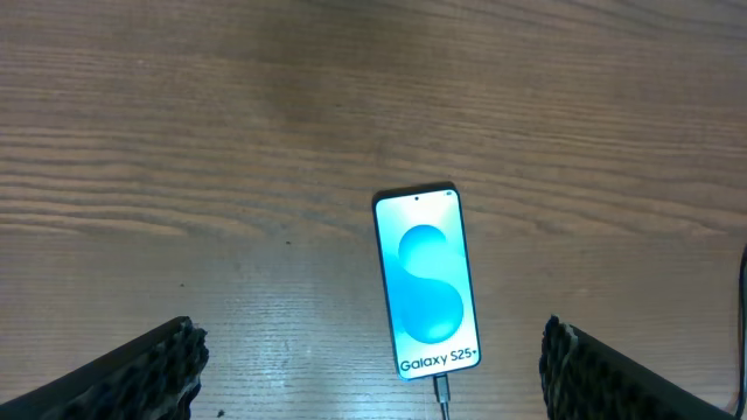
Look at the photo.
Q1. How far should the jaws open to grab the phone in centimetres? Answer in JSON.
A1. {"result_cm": 7}

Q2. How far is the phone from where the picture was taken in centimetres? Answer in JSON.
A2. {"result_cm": 32}

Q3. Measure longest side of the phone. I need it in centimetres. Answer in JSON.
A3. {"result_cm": 16}

